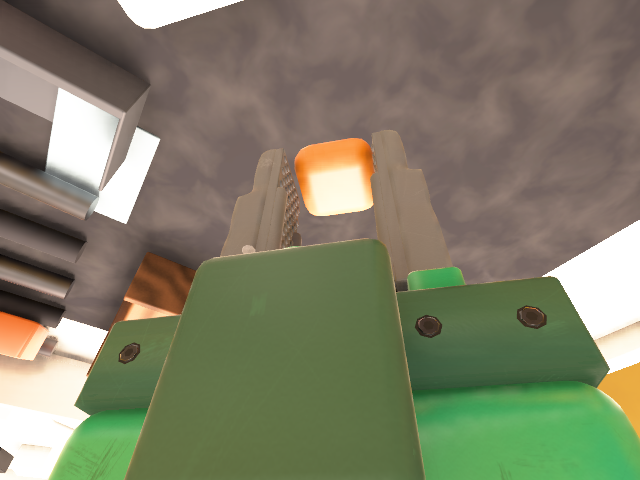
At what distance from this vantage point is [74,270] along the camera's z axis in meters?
0.45

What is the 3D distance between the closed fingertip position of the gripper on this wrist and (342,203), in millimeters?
18

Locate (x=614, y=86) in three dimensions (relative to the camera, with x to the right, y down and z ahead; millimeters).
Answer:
(224, -117, 279)

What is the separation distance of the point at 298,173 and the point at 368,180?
0.03m

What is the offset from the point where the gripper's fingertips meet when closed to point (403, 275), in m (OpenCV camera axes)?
(0.015, 0.039, -0.065)

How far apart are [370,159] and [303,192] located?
1.31 inches

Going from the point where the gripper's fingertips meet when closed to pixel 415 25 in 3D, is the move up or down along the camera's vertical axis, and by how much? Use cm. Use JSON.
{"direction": "up", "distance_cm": 11.8}

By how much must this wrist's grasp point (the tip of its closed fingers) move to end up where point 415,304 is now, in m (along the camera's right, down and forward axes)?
(0.013, 0.042, -0.084)

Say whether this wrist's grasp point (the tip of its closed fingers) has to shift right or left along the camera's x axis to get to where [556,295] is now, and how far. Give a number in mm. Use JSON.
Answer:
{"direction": "right", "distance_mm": 38}

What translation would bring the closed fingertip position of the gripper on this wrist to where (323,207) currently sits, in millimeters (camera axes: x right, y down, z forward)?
(-4, 15, 13)

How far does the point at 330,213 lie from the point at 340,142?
0.03 meters

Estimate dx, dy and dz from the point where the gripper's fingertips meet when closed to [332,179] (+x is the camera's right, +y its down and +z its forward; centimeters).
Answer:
(0.0, 0.4, 0.2)

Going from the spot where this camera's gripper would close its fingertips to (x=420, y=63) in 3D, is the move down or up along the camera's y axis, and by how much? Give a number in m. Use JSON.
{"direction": "up", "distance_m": 0.100}

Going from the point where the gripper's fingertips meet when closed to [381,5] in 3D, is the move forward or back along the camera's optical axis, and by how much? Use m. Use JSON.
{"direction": "forward", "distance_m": 0.091}

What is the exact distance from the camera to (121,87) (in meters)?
0.26

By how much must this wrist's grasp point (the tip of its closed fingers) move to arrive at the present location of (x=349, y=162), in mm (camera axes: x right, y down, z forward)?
(7, -2, -3)

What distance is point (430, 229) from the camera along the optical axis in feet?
0.32

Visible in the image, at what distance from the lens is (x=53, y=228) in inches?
15.66

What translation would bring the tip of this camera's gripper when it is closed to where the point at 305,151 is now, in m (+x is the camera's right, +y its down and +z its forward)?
(-0.012, -0.008, 0.002)

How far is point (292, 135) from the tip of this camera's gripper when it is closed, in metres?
0.17
